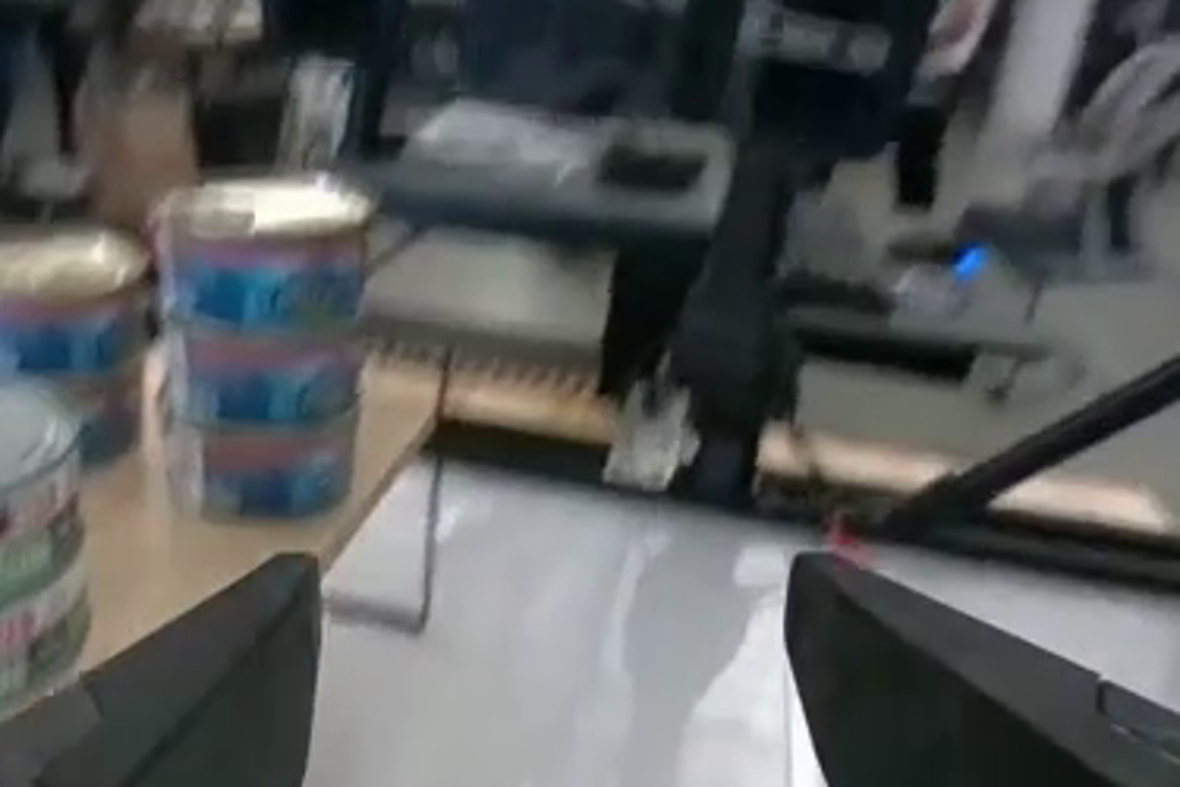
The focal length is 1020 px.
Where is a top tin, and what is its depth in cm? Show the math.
Position in the image: (306, 206)
Edge pixels: (158, 207), (372, 207)
Span in pixels = 372 - 158 = 214 px
Physical span ≈ 8.2 cm
Distance from the camera = focal length × physical span / span in pixels = 1020 × 8.2 / 214 = 39.1 cm
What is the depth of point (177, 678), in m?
0.075
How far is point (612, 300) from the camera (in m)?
1.097
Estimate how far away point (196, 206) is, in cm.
39.8
